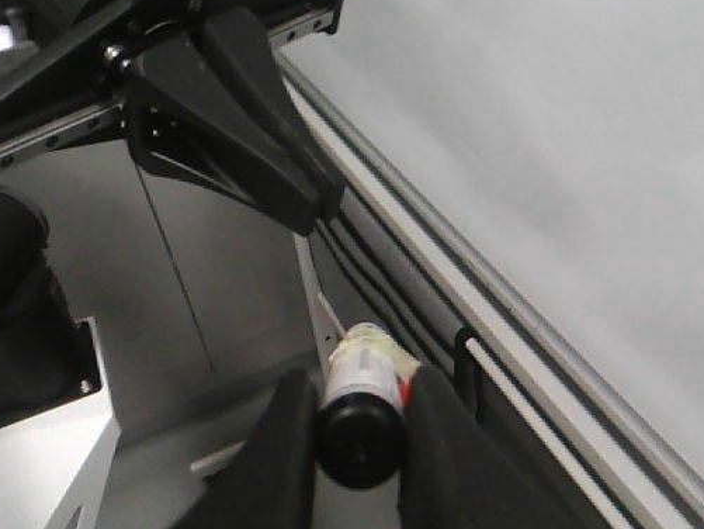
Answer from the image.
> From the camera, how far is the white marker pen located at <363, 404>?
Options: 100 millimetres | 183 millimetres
100 millimetres
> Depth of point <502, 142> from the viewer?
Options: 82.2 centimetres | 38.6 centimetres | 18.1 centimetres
38.6 centimetres
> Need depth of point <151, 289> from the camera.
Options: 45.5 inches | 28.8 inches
45.5 inches
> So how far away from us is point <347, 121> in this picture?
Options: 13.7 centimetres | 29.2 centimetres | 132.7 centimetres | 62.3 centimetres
62.3 centimetres
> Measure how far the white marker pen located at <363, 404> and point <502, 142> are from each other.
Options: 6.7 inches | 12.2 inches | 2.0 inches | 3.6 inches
12.2 inches
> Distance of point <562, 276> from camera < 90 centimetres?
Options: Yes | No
Yes
